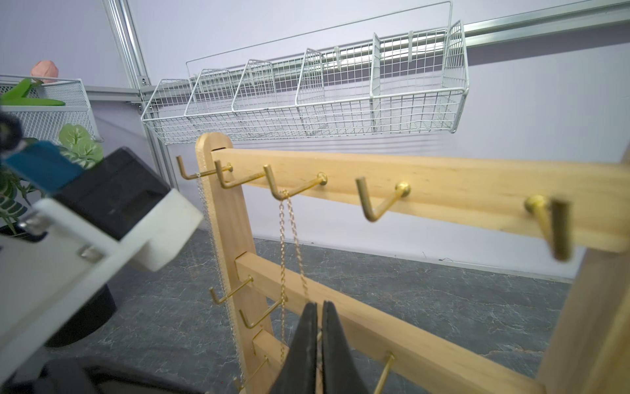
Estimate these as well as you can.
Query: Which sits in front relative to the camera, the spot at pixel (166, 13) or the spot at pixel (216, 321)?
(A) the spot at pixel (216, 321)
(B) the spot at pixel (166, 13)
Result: A
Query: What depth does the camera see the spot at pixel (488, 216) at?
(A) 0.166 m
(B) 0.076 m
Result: B
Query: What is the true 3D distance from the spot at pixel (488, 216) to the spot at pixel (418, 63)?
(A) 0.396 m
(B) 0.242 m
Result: A
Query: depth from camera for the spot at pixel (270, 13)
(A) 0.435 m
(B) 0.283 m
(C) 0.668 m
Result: A
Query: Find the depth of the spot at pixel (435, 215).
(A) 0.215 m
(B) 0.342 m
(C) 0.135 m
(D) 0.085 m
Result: D
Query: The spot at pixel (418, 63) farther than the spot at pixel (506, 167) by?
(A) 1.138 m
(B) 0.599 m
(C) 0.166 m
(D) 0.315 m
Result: D
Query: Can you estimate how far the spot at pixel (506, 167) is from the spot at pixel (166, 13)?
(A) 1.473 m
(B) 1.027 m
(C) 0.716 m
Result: C
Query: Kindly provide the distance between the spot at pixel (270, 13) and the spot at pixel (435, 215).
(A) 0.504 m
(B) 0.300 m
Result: A
